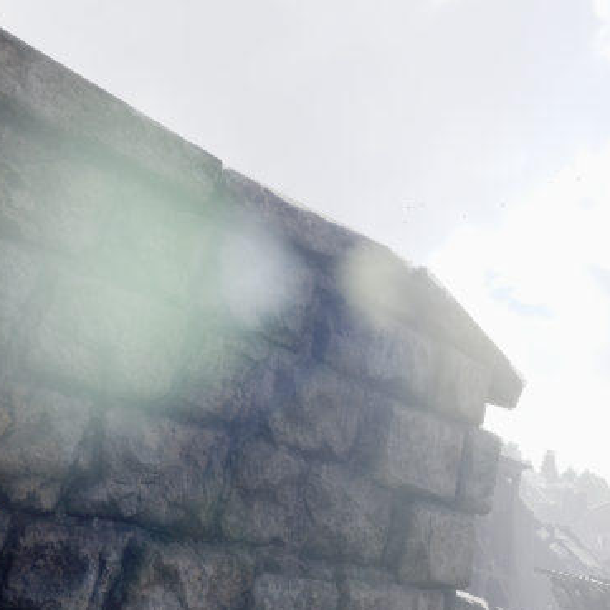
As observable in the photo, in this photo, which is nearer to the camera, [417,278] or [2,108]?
[2,108]

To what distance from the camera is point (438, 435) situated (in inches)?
116

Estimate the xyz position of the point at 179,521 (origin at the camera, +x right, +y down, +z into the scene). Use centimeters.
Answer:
(-48, 83, 212)

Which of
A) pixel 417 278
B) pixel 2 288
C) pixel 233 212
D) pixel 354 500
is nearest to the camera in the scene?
pixel 2 288

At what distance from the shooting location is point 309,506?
2473mm

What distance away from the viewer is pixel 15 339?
1844mm

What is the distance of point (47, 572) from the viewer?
6.07 ft

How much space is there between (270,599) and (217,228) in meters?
1.55

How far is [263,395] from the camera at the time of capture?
93.8 inches

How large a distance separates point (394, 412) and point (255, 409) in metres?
0.80

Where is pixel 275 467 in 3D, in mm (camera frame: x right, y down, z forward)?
(-126, 709, 2386)

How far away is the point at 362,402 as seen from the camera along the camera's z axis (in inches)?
107

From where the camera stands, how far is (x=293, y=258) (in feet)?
8.33

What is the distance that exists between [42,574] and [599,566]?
4235 centimetres

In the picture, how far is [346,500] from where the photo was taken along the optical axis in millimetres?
2597

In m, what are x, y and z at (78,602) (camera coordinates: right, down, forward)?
(-0.77, 1.01, 1.90)

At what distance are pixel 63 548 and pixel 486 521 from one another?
1119 inches

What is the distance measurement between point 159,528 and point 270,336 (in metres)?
0.88

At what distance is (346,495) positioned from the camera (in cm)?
260

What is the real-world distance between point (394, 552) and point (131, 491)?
1427 millimetres

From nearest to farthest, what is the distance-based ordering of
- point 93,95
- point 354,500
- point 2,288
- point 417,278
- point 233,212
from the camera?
point 2,288, point 93,95, point 233,212, point 354,500, point 417,278

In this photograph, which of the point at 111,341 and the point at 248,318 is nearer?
the point at 111,341

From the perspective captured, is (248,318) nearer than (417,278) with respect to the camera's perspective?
Yes
